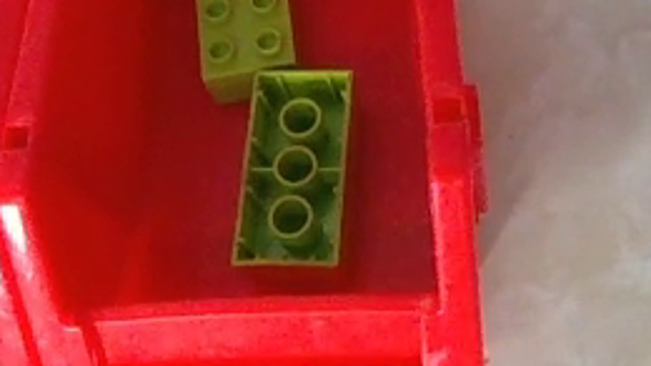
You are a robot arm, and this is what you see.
grip width for the green brick near 291,191:
3.1 cm
the green brick near 291,191 length:
6.1 cm
sensor-to-green brick near 291,191 distance:
29.9 cm
